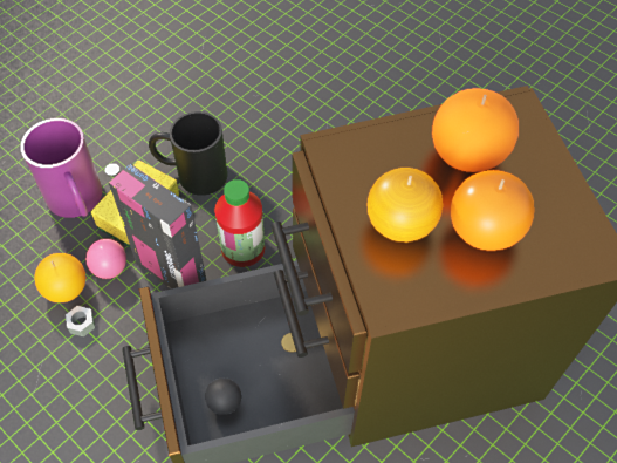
Could you work out the distance between the nut at pixel (76, 315) and the ball at pixel (223, 396)? (in centimetres) No need to be exact.
24 centimetres
Which sits closer to the camera, the surface at (499, 381) or the nut at pixel (76, 315), in this frame?
The surface at (499, 381)
Range to the box at pixel (158, 229)? (in centimetres) No need to be exact.
87 centimetres
At what distance from the camera does the ball at pixel (223, 396) appear? (in centimetres) No need to be exact.
86 centimetres
How far is the surface at (438, 412) from me, looking through this camera? (in centimetres) No need to be exact.
86 centimetres
What depth would a depth sensor at the camera report for the surface at (72, 13)? (in centimetres) No need to be exact.
129 centimetres
Relative to the camera, is the surface at (230, 434) farther off than the surface at (293, 141)? Reply YES or NO.
NO
